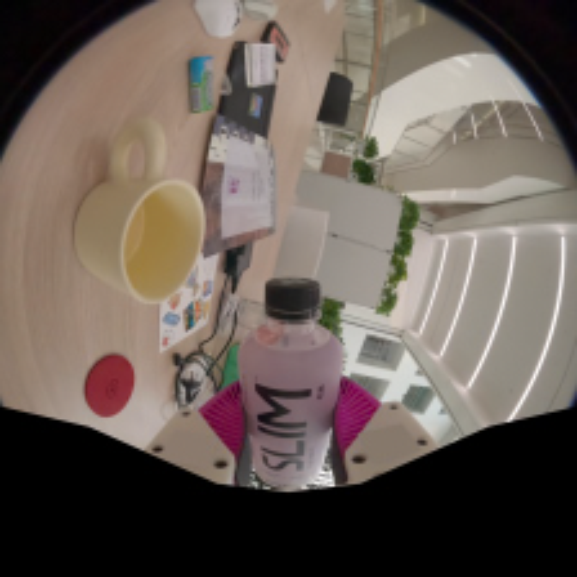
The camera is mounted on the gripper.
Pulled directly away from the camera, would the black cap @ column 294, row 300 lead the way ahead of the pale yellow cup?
no
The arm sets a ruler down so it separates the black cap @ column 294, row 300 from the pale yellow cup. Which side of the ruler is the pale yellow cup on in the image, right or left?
left
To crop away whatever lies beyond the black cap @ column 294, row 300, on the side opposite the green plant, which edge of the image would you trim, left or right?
left
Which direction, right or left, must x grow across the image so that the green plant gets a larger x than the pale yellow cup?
right
